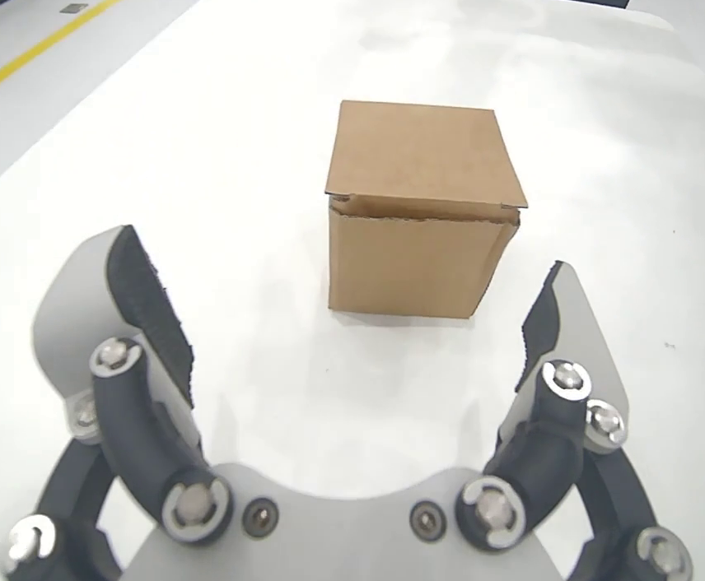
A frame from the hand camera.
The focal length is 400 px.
- Please determine how far apart the point at [637, 433] and the point at [179, 59] are. (in centimetres)
- 47.2 cm
- Give me the range from the camera to the point at [581, 183]. (in centimetres)
- 28.3 cm
- Can you measure the point at [361, 178] to the point at [437, 318] in centimetres?
- 9.9 cm
- Tell me the distance from the viewpoint to the point at [437, 318]. (in centimetres)
- 22.3 cm
- Compared with the point at [179, 59], is the point at [361, 178] farther from the camera?
- nope
- What's the z-distance of the point at [684, 460] from the camera in centimetres?
- 18.4 cm
